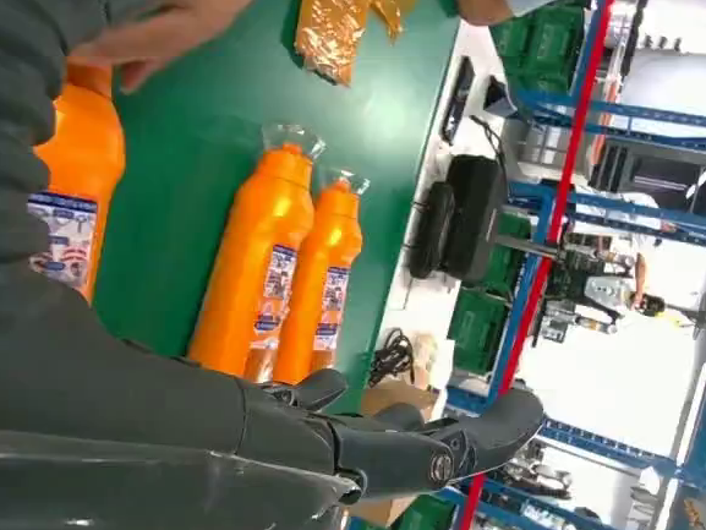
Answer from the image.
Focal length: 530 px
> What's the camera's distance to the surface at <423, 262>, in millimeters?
968 mm
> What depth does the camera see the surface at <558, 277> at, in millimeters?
3865 mm
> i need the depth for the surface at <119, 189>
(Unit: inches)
16.2 in
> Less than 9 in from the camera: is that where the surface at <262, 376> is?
no
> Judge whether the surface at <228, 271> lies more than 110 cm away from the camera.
no
